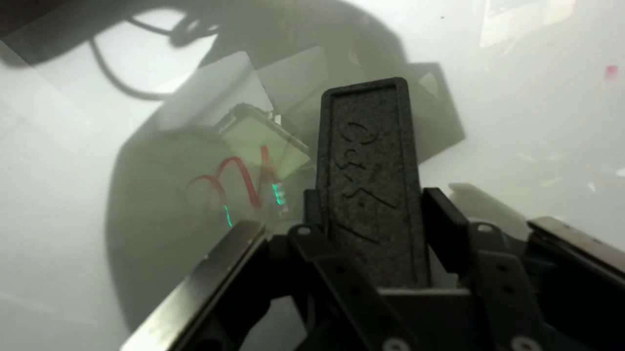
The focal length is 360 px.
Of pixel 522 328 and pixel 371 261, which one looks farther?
pixel 371 261

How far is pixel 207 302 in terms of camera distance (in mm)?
90

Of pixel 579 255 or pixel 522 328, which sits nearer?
pixel 522 328

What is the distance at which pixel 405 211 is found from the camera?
0.516ft

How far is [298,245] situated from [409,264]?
0.181 feet

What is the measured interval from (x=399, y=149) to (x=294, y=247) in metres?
0.084

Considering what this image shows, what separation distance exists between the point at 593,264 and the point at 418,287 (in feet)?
0.187

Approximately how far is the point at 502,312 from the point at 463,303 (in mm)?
15

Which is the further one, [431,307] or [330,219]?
[330,219]

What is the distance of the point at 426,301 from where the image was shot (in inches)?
3.68

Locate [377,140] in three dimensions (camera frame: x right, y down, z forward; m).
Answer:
(0.033, -0.018, 0.181)

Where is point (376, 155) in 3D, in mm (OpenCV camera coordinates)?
(32, -10, 176)

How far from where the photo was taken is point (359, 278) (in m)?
0.093

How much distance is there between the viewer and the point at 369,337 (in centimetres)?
7.1

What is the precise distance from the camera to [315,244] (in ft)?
0.380

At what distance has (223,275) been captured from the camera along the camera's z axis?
0.327 feet

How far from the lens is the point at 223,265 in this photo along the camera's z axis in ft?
0.344

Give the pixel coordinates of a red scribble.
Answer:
(249, 185)
